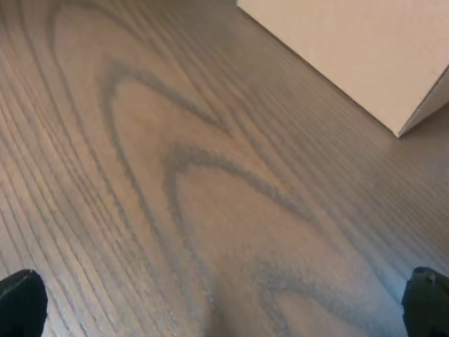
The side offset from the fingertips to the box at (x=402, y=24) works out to 11.0 cm to the right.
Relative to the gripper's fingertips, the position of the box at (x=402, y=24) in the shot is higher.
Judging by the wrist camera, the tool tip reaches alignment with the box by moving up.
